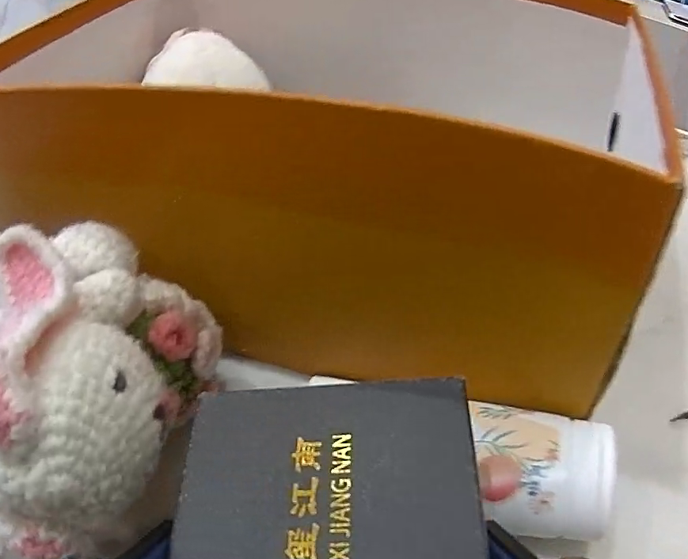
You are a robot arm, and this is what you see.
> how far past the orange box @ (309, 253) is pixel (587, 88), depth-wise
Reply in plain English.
About 5.0 in further away.
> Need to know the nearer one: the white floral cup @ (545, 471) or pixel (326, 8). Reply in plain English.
It's the white floral cup @ (545, 471).
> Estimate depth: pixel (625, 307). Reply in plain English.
Depth: 6.2 in.
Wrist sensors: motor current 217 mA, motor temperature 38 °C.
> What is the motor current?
217 mA
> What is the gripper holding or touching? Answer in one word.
Box
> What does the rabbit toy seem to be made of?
Crocheted yarn
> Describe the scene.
A large open orange box with a white interior stands on a pale surface, with a rounded white object partly visible inside. In front of it are a white toy rabbit with pink ears and flowers, and a white cylindrical container with a floral pattern. A dark box with gold Chinese characters and lettering is in the foreground.
